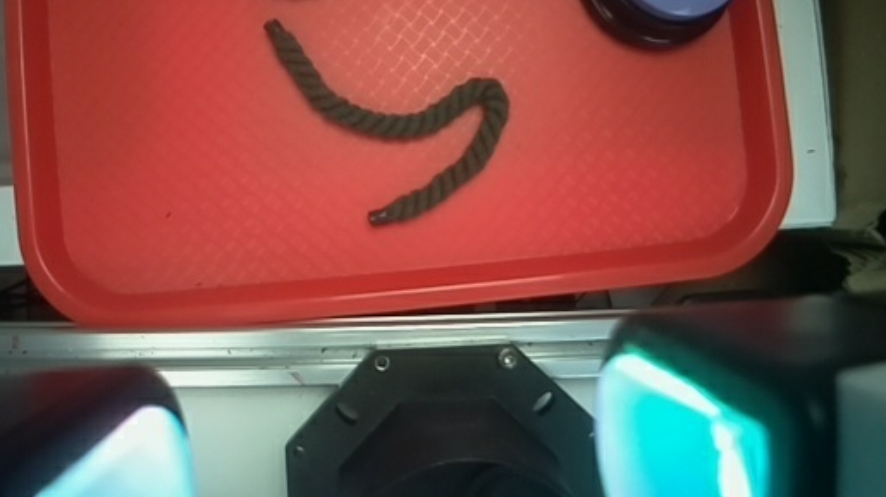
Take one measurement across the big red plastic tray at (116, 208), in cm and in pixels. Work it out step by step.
Physical size ≈ 40.9 cm
Edge pixels: (7, 60), (773, 25)
Size in the image = √((773 - 7)² + (60 - 25)²) = 767 px
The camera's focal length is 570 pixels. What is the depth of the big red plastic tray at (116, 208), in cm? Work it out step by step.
Distance from the camera = focal length × physical size / size in the image = 570 × 40.9 / 767 = 30.4 cm
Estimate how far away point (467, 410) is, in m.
0.240
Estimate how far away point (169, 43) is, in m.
0.297
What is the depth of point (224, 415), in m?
0.287
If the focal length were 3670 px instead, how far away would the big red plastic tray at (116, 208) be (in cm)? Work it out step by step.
Distance from the camera = focal length × physical size / size in the image = 3670 × 40.9 / 767 = 195.7 cm
